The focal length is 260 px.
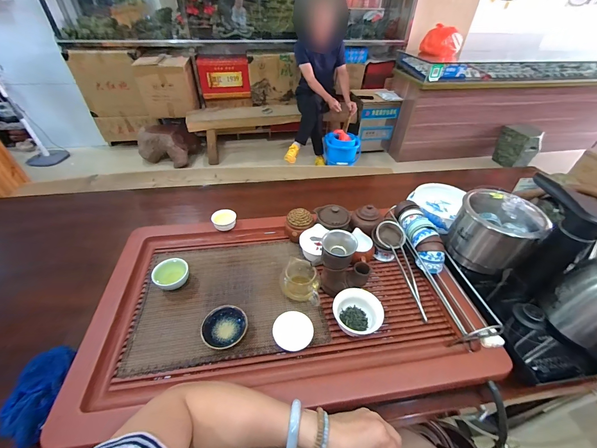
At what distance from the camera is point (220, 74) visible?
2.490m

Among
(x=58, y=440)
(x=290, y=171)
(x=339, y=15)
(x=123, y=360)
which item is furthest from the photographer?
(x=339, y=15)

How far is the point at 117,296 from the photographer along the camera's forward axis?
0.561 metres

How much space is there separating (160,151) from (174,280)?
214.5 cm

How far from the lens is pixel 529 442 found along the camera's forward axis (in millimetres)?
962

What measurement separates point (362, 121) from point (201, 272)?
7.837ft

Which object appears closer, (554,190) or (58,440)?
(58,440)

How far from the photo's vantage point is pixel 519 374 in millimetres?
515

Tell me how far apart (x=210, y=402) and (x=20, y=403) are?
33.9cm

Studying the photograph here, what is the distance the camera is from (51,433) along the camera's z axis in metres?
0.393

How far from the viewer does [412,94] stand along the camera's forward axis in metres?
2.356

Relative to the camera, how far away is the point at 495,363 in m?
0.484

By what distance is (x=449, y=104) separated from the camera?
2.252 metres

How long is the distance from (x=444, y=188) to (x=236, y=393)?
83.2cm

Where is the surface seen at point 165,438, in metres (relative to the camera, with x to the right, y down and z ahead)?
(-0.164, 0.265, 0.326)

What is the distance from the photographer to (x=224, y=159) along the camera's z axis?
269.4 cm

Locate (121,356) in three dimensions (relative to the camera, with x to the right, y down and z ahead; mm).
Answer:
(-323, 242, 482)

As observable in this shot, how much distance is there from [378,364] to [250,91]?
8.896 feet

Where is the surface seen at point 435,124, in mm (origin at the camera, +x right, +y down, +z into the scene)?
(1223, -888, 2355)

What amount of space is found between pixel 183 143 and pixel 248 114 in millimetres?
678

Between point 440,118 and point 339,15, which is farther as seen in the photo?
point 440,118

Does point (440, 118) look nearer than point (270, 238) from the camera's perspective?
No

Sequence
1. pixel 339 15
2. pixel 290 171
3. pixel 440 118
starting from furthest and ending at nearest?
1. pixel 440 118
2. pixel 339 15
3. pixel 290 171
